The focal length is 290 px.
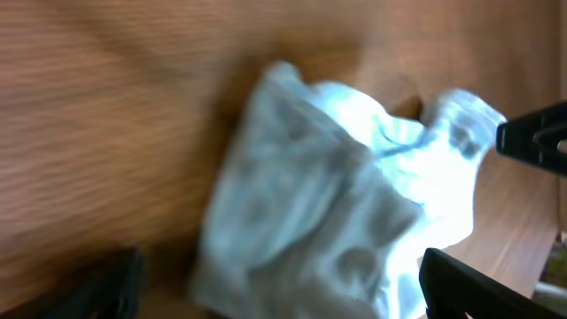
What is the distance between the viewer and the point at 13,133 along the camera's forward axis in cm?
7.8

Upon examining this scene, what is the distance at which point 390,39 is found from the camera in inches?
7.27

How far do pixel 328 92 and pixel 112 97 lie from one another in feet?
0.304

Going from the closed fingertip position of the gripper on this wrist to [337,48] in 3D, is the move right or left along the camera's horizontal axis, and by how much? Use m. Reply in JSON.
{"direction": "right", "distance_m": 0.029}

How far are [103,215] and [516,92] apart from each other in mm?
458

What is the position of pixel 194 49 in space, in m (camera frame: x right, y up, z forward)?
(-0.034, 0.042, 0.107)

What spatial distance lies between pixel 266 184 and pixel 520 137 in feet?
0.372

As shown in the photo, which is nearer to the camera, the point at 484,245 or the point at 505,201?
the point at 484,245

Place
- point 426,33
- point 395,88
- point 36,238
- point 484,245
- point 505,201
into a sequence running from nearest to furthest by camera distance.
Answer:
point 36,238, point 395,88, point 426,33, point 484,245, point 505,201

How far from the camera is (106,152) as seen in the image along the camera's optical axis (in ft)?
0.300

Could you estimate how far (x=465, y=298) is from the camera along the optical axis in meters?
0.073

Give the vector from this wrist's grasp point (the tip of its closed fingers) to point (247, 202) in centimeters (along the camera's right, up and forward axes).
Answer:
(-1.4, 1.7, 1.9)

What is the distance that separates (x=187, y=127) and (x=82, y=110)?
33 millimetres

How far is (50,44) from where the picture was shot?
8.1 centimetres

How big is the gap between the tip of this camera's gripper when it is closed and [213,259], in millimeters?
29

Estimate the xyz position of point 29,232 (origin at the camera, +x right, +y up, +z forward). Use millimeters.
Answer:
(-72, -21, 81)

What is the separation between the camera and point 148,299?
0.102 meters

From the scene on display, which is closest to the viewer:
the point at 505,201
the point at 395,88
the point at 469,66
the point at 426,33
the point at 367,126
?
the point at 367,126

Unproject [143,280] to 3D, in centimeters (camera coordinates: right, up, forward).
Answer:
(-4.9, -4.2, 9.9)

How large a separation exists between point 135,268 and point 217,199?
0.120 ft

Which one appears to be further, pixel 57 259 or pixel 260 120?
pixel 260 120

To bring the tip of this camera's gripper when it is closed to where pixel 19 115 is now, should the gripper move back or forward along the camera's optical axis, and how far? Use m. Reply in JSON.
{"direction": "back", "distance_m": 0.017}

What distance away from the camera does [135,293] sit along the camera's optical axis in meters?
0.091

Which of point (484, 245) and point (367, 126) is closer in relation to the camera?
point (367, 126)

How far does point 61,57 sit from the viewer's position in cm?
8.3

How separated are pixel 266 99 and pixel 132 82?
0.051m

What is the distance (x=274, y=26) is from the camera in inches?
5.07
